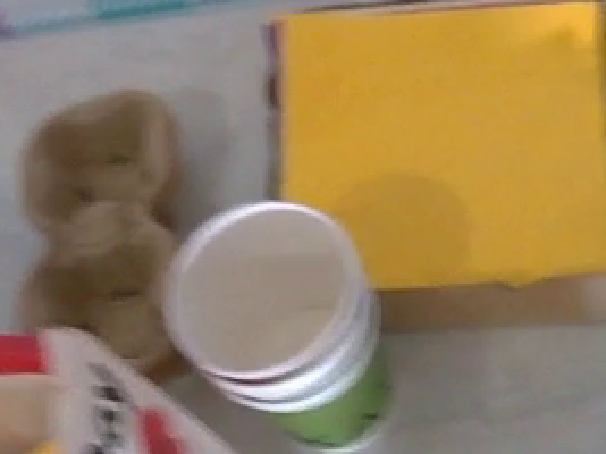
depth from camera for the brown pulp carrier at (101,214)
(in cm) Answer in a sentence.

The distance between the lens and the brown pulp carrier at (101,214) is 55.4 centimeters.

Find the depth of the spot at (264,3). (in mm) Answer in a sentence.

Seen from the camera, the spot at (264,3) lies at a depth of 719 millimeters.

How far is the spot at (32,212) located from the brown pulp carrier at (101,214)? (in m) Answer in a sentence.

In the real scene, the spot at (32,212) and the brown pulp carrier at (101,214) are separated by 0.053 meters, point to point.

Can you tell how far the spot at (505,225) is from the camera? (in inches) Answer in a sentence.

The spot at (505,225) sits 19.5 inches from the camera.

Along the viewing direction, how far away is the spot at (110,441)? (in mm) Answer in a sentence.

The spot at (110,441) sits 264 millimeters from the camera.

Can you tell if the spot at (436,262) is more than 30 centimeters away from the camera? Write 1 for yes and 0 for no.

1

